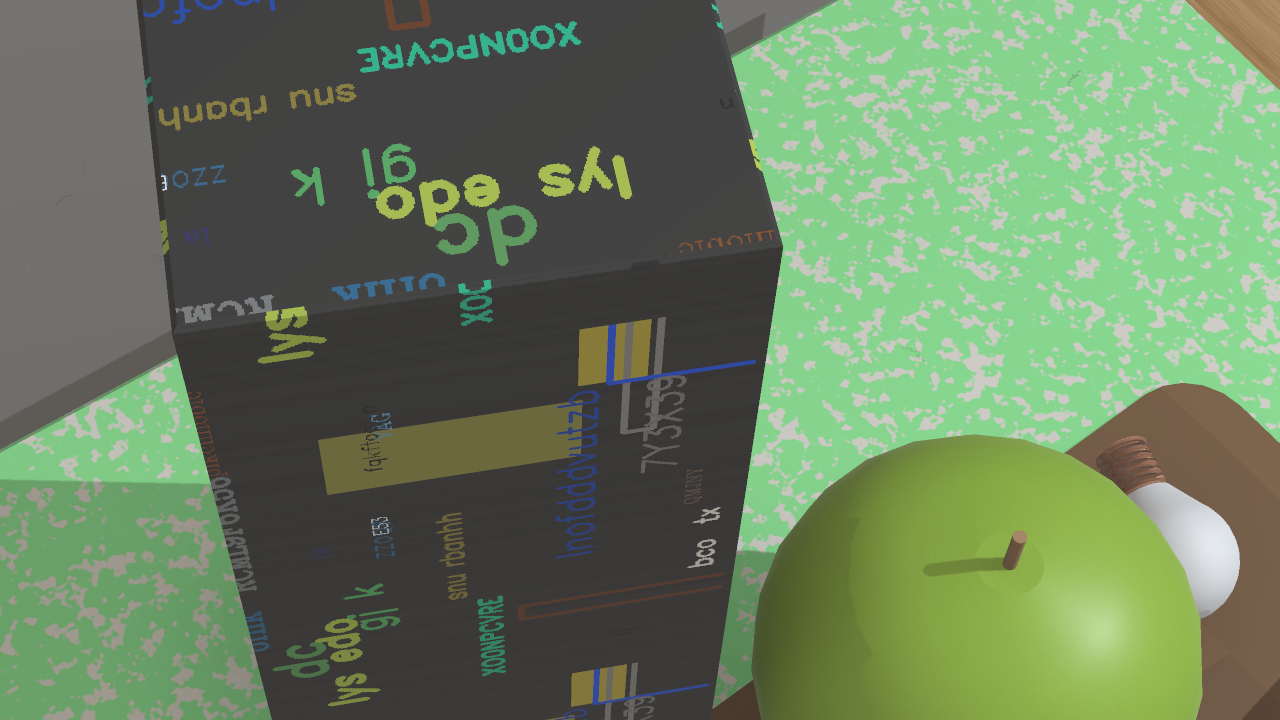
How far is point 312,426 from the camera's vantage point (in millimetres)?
297

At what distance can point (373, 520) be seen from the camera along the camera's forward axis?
322 mm

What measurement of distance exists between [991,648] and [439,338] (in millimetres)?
147

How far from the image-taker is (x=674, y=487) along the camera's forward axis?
33.1 cm

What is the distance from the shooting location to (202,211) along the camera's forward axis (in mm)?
281

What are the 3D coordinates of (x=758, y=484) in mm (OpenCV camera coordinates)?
(25, 27, 494)

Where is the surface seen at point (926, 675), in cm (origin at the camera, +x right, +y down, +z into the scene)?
(4.9, 5.4, 39.4)

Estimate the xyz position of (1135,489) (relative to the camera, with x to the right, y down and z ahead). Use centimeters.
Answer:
(10.2, 2.7, 47.6)

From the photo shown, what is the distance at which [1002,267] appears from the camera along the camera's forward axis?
0.526 meters

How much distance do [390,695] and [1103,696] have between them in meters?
0.122

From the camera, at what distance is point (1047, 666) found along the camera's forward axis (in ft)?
1.287

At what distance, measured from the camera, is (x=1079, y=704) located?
0.393m

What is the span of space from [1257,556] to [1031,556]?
0.109 m

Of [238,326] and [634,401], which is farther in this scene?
[634,401]

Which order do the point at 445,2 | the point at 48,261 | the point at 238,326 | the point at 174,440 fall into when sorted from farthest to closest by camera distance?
the point at 48,261, the point at 174,440, the point at 445,2, the point at 238,326

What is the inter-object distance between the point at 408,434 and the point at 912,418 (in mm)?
220

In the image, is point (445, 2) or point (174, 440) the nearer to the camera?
point (445, 2)

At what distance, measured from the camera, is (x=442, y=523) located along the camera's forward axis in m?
0.326

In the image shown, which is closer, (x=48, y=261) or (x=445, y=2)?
(x=445, y=2)

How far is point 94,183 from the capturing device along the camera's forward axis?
1.744 feet

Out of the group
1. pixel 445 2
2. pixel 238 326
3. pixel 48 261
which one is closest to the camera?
pixel 238 326

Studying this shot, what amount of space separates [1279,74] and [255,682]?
105.4cm

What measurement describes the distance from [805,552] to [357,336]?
0.509ft
